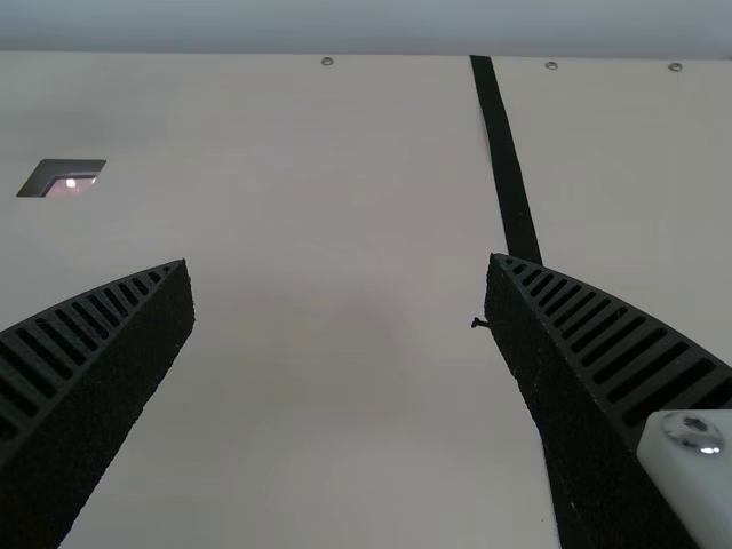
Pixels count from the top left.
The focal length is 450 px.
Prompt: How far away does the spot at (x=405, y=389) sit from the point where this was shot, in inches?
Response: roughly 10.9 in

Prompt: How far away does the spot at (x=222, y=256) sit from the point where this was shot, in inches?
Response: roughly 13.4 in

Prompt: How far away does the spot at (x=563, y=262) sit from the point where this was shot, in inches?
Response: roughly 13.2 in

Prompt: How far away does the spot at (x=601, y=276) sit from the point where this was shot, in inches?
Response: roughly 12.9 in

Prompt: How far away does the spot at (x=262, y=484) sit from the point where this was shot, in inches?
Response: roughly 9.6 in

